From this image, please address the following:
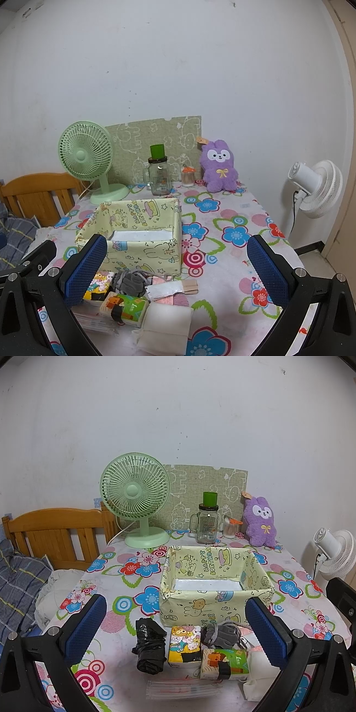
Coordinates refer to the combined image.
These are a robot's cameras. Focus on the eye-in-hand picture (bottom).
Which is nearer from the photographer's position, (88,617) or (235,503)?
(88,617)

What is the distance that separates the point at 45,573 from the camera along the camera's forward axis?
0.672 meters

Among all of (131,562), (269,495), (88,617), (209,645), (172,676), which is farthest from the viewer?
(269,495)

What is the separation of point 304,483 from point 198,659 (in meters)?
0.867

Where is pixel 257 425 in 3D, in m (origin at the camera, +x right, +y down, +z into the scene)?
(0.342, -0.476, 0.562)

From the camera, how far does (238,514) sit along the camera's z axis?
719 mm

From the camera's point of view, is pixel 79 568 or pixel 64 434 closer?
pixel 64 434

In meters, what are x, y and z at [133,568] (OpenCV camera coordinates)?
(-0.129, 0.098, 0.466)

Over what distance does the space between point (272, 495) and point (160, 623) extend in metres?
0.701

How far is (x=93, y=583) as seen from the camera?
1.287ft

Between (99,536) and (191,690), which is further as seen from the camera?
(99,536)

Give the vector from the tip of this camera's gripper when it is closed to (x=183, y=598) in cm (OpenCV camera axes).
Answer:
(1.0, 5.1, 11.0)

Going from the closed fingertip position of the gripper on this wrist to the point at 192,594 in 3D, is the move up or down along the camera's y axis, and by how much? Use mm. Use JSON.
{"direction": "down", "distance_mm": 44}

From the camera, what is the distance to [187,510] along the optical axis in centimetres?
72.0

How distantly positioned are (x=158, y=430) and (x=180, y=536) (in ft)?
1.480

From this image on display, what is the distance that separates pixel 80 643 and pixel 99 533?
76.7 cm

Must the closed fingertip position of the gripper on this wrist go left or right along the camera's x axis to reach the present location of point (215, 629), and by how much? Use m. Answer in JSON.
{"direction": "right", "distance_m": 0.065}

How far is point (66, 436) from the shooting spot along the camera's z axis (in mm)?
574

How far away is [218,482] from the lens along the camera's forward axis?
2.201 feet

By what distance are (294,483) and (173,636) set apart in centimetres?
81.4

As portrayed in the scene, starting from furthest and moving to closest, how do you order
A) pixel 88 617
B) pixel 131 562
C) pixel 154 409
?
pixel 154 409 → pixel 131 562 → pixel 88 617

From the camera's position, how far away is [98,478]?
0.664m

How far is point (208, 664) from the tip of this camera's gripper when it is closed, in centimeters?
15.7

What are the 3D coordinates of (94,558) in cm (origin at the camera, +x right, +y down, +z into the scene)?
(-42.9, 11.6, 78.0)

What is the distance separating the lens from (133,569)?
46.0 centimetres

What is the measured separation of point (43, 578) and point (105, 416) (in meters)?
0.829

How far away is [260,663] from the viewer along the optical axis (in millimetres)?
175
